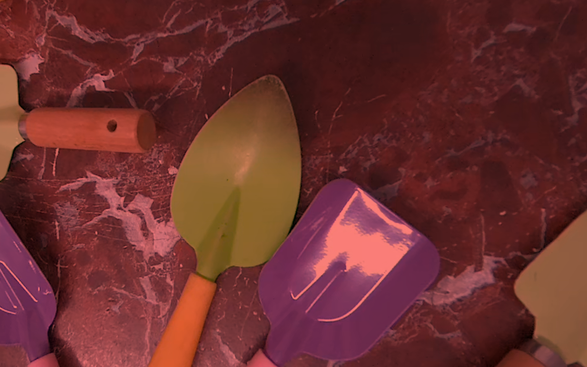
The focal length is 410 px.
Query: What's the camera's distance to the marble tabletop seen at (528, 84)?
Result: The range from the camera to the marble tabletop seen at (528, 84) is 9.8 in.
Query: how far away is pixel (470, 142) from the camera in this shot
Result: The depth of pixel (470, 142) is 9.8 in.
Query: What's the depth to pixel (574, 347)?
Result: Pixel (574, 347) has a depth from the camera of 9.5 in.
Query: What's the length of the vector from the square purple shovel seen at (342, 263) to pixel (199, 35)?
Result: The distance from the square purple shovel seen at (342, 263) to pixel (199, 35) is 5.9 in.
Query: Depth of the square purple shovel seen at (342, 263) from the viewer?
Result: The distance between the camera and the square purple shovel seen at (342, 263) comes out to 9.1 in.
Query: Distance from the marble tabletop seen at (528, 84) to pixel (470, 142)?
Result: Measured in 3D, the distance from pixel (470, 142) to the marble tabletop seen at (528, 84) is 1.6 in.
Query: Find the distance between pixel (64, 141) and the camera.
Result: In camera coordinates, pixel (64, 141) has a depth of 8.8 in.
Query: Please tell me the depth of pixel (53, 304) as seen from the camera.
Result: The distance between the lens and pixel (53, 304) is 9.2 in.
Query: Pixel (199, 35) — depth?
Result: Measured from the camera, pixel (199, 35) is 9.8 in away.
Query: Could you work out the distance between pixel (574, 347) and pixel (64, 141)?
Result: The Euclidean distance from pixel (574, 347) to pixel (64, 141) measures 11.5 in.
